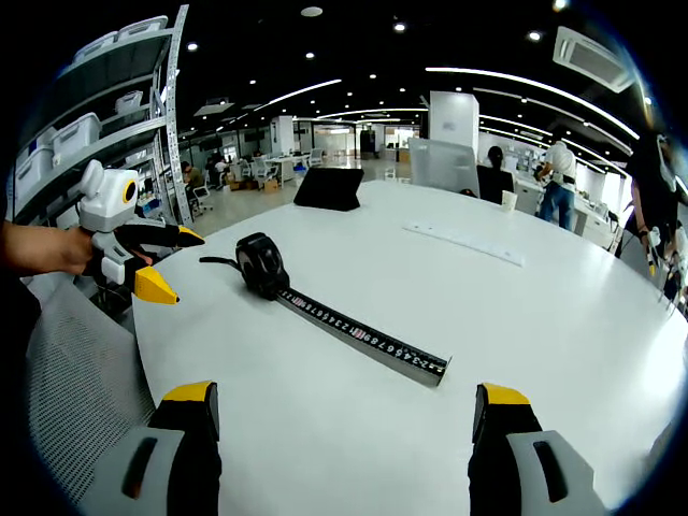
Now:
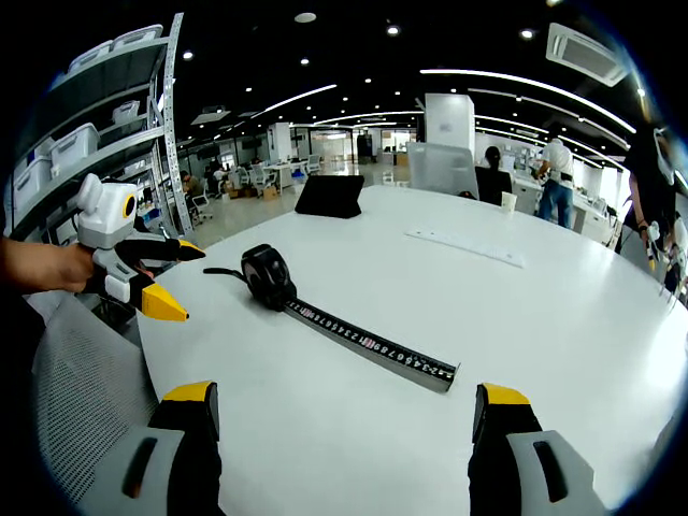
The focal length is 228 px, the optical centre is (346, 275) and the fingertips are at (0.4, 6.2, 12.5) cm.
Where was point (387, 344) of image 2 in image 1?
[377, 335]
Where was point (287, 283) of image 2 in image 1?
[280, 271]
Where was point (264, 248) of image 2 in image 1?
[259, 236]
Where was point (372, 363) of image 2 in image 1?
[362, 355]
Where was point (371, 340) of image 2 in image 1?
[361, 330]
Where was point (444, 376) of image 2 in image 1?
[435, 370]
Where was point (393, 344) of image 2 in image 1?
[384, 335]
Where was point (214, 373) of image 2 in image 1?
[207, 362]
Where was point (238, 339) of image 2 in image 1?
[231, 327]
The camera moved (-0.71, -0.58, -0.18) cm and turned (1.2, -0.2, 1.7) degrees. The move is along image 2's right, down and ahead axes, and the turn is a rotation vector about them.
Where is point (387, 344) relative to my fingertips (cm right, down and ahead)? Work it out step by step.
Match in image 1: (377, 335)
Lens distortion: small
With the camera's turn undone = (377, 335) rotated by (-1.2, 0.2, -1.7) degrees = (380, 339)
Shift in x = 380 − 387 = -7 px, too small to triangulate
Estimated depth ≈ 24.2 cm
Right of the camera ≈ 4.6 cm
Down from the camera ≈ 7.7 cm
Offset = (right, down, depth) − fingertips = (4.6, 7.7, 24.2) − (0.4, 6.2, 12.5) = (4.2, 1.5, 11.7) cm
Would closing now pinch that exact spot? no
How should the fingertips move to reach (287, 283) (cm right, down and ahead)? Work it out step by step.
Match in image 1: (280, 271)
Lens distortion: small
With the camera's turn undone = (280, 271) rotated by (-1.2, 0.2, -1.7) degrees = (281, 278)
Shift in x = 281 − 287 = -6 px, too small to triangulate
Estimated depth ≈ 31.5 cm
Right of the camera = (x − centre x) × depth / focal length = (287 − 346) × 31.5 / 228 = -8.2 cm
Down from the camera = (y − centre y) × depth / focal length = (283 − 275) × 31.5 / 228 = 1.1 cm
Offset = (right, down, depth) − fingertips = (-8.2, 1.1, 31.5) − (0.4, 6.2, 12.5) = (-8.6, -5.1, 19.0) cm
Would closing now pinch that exact spot? no
